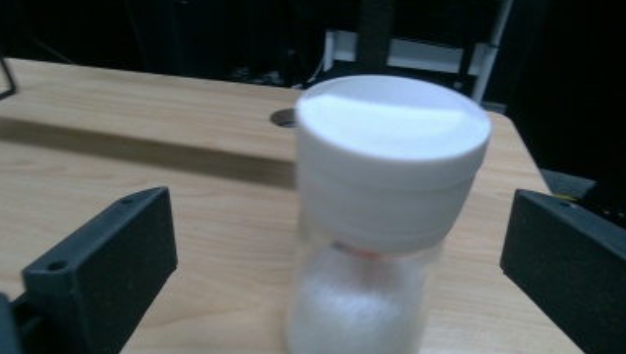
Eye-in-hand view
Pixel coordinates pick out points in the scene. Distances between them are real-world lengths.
The distance of the spot at pixel (583, 36) from the spot at pixel (434, 13) is about 42.2cm.
The distance separating the spot at pixel (245, 18) and the spot at pixel (154, 117) is roughly 181.8cm.
Between the spot at pixel (563, 18) and the spot at pixel (55, 39), the greater distance from the camera belongs to the spot at pixel (55, 39).
Of the two, the spot at pixel (154, 117) and the spot at pixel (434, 13), the one nearest the camera is the spot at pixel (154, 117).
The spot at pixel (583, 36) lies at roughly 83.6cm from the camera.
